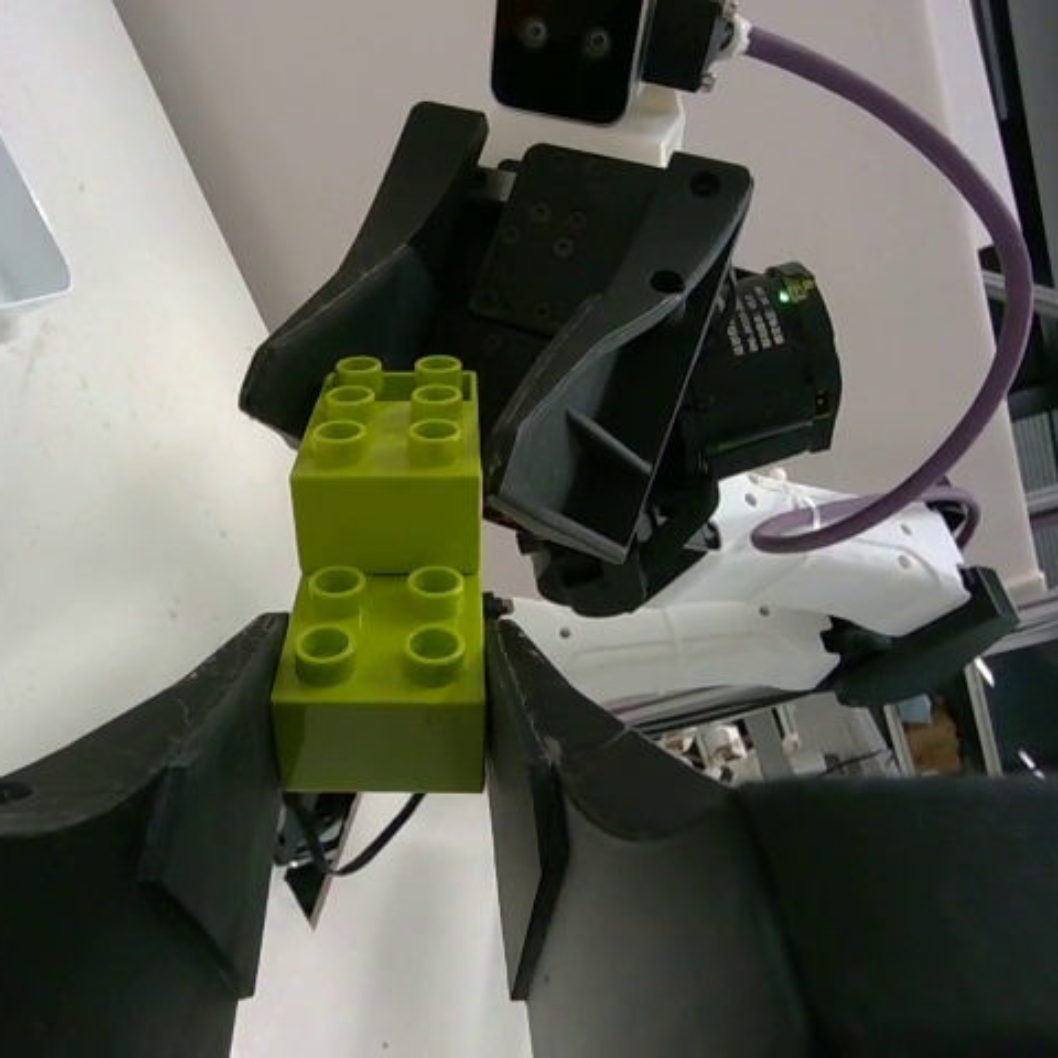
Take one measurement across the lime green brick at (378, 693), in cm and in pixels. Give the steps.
Physical size ≈ 3.6 cm
Endpoints: (378, 578), (378, 790)
Apparent size = 790 - 578 = 212 px
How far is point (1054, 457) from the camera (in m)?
3.25
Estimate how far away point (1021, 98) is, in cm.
297.0
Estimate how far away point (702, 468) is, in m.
0.32
